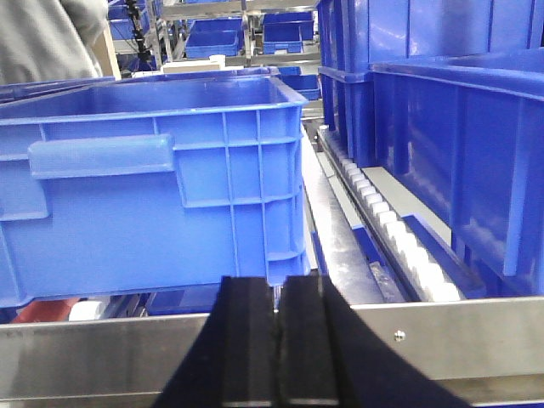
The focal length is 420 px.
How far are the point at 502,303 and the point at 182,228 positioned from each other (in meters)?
0.248

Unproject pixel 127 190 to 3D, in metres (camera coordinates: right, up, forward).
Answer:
(-0.115, 0.000, 0.337)

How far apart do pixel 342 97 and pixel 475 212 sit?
44.8 cm

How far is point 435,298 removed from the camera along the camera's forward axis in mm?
357

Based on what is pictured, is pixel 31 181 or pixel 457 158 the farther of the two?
pixel 457 158

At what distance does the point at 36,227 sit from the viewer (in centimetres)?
34.3

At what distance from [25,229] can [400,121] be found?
45.8 cm

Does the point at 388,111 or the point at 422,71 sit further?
the point at 388,111

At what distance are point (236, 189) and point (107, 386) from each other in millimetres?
175

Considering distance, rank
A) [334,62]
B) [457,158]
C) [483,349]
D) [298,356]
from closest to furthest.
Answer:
[298,356], [483,349], [457,158], [334,62]

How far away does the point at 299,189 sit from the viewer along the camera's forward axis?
0.364m

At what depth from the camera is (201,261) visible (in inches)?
14.35

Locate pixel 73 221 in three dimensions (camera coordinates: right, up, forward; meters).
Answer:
(-0.160, -0.025, 0.344)

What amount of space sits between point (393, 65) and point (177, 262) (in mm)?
391

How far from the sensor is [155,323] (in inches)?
12.05

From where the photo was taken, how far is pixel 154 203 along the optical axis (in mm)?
342

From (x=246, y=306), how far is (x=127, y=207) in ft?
0.886

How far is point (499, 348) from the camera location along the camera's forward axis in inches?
12.01

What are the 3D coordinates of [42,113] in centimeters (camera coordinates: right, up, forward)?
(-28.3, 9.5, 52.3)

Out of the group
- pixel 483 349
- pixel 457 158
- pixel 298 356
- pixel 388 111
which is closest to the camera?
pixel 298 356

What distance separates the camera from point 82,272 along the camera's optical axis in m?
0.361

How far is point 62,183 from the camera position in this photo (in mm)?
330

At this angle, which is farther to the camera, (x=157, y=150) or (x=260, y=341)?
(x=157, y=150)
